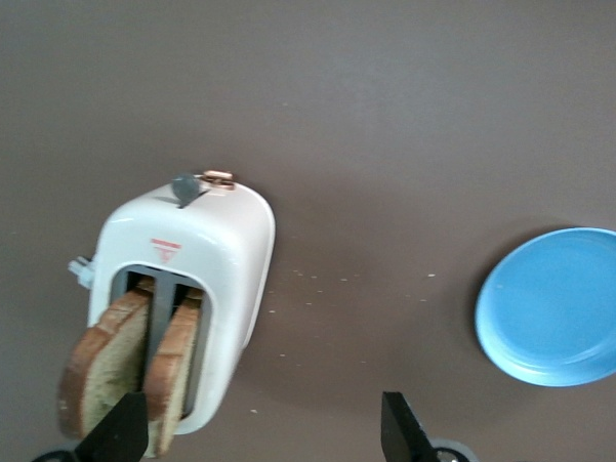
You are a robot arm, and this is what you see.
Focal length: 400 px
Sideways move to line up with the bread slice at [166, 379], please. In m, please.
Left: 0.078 m
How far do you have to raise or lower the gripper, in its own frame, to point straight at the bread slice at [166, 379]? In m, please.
Down: 0.039 m
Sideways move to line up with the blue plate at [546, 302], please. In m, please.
Right: 0.310 m
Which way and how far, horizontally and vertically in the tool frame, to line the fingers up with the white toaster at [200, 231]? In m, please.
Left: 0.061 m; up: 0.064 m
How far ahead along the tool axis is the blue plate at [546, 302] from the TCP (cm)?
29.9 cm
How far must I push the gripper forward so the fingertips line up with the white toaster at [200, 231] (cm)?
15.0 cm
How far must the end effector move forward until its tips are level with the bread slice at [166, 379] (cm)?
11.2 cm
